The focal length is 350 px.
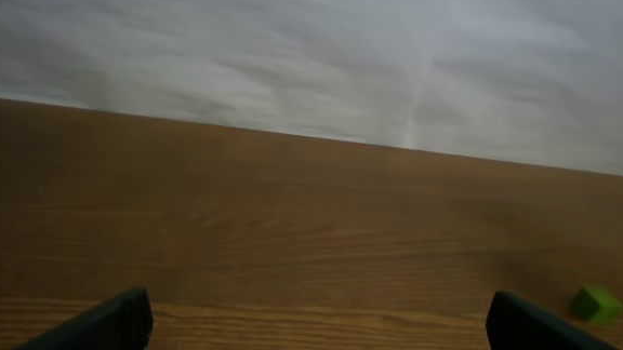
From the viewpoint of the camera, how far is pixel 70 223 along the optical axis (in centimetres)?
35.4

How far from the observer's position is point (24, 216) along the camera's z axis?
1.154ft

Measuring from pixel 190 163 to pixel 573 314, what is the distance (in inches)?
19.30

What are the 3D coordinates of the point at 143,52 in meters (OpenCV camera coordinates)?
(-0.268, -0.196, 0.564)

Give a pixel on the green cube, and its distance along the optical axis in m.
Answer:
(596, 304), 0.345 m

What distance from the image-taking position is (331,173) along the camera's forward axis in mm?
541

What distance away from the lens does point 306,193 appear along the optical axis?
0.47 m

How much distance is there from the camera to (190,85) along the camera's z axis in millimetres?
595

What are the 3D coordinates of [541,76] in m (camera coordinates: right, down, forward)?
(0.417, -0.179, 0.630)

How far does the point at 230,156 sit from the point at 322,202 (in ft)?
0.55

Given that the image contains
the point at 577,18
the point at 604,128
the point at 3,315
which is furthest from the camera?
the point at 604,128

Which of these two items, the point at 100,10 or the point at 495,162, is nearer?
the point at 100,10

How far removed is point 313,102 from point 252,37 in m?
0.15

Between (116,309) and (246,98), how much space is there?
558 mm

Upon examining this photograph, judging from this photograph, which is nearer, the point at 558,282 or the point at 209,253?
the point at 209,253

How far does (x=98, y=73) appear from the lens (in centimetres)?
57.4

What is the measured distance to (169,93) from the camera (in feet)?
1.97

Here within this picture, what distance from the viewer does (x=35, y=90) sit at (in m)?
0.58
